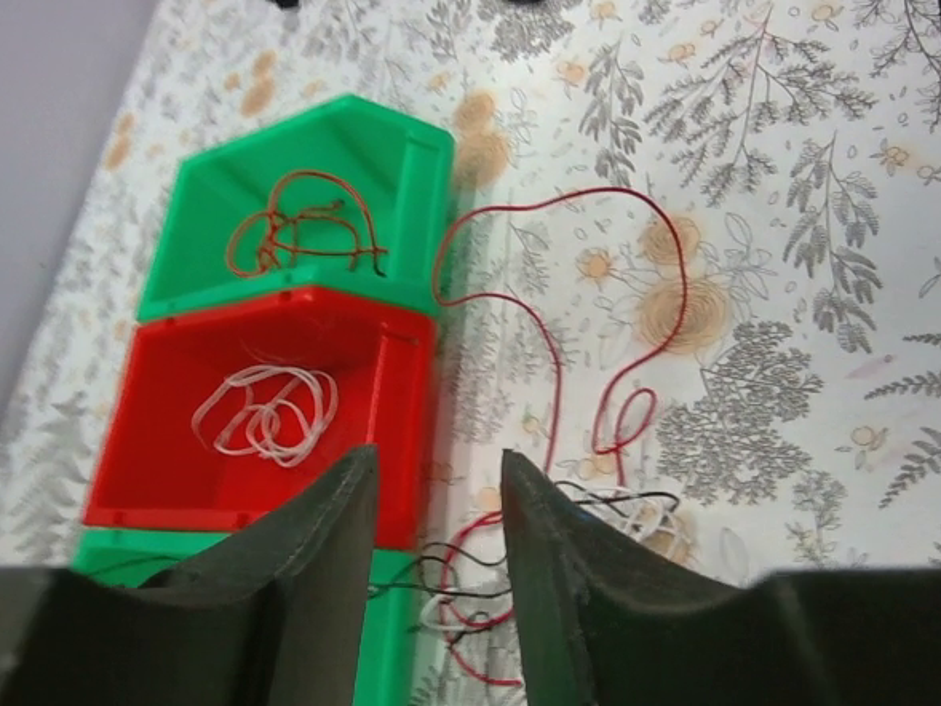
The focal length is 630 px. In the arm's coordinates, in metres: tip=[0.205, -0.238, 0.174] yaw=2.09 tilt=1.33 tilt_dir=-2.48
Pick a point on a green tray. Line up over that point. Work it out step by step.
Green tray: pixel (390, 155)
Spot straight below the gripper: (613, 555)
Offset right in the image ≈ -0.098 m
Offset up in the image ≈ 0.235 m
Image right, in the arm's axes = (cos(yaw), sin(yaw)) = (cos(2.09), sin(2.09)) = (-0.496, 0.868)
Image up, in the arm's axes = (-sin(yaw), cos(yaw)) = (-0.868, -0.496)
Move = offset right × image right + offset up × image up = -0.098 × (-0.496, 0.868) + 0.235 × (-0.868, -0.496) = (-0.155, -0.202) m
New position = tip + move = (0.205, -0.238) + (-0.155, -0.202) = (0.050, -0.440) m
Distance to move = √((-0.155)² + (-0.202)²) = 0.255 m
Lined up to begin with (within 0.02 m)? 0.255 ≥ 0.02, so no
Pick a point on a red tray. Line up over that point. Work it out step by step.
Red tray: pixel (160, 478)
Spot straight below the gripper: (613, 555)
Offset right in the image ≈ -0.250 m
Offset up in the image ≈ 0.054 m
Image right, in the arm's axes = (cos(yaw), sin(yaw)) = (cos(2.09), sin(2.09)) = (-0.496, 0.868)
Image up, in the arm's axes = (-sin(yaw), cos(yaw)) = (-0.868, -0.496)
Move = offset right × image right + offset up × image up = -0.250 × (-0.496, 0.868) + 0.054 × (-0.868, -0.496) = (0.077, -0.244) m
New position = tip + move = (0.205, -0.238) + (0.077, -0.244) = (0.282, -0.482) m
Distance to move = √(0.077² + (-0.244)²) = 0.256 m
Lined up to begin with (within 0.02 m)? 0.256 ≥ 0.02, so no
